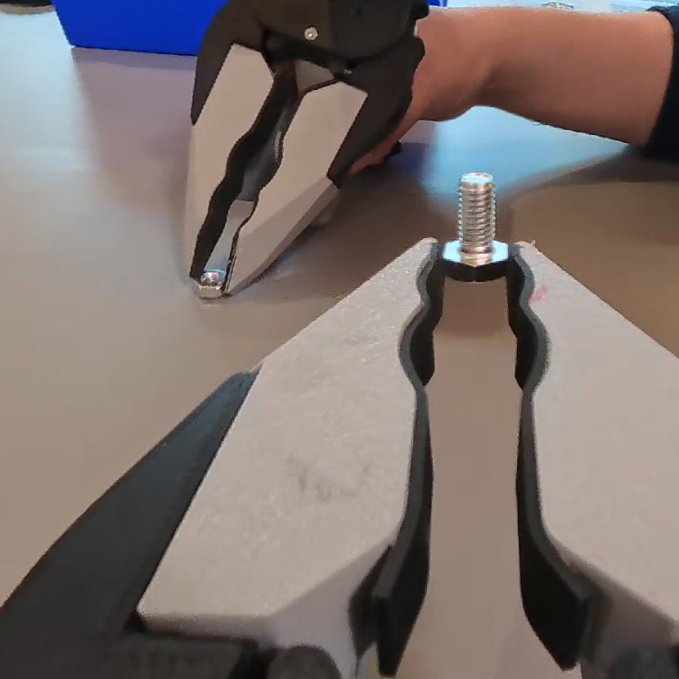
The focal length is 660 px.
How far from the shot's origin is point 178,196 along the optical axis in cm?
37.0

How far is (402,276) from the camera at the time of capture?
11.7cm

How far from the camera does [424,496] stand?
0.081 metres

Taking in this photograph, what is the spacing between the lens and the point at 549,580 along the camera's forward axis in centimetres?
6.9

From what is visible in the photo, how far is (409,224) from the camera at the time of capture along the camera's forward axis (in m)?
0.343

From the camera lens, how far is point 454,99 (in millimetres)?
357

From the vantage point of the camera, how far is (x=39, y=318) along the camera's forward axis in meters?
0.296

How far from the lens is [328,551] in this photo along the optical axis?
0.073 m

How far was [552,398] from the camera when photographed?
87mm

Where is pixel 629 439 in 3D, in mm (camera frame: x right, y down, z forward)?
(38, 13, 78)
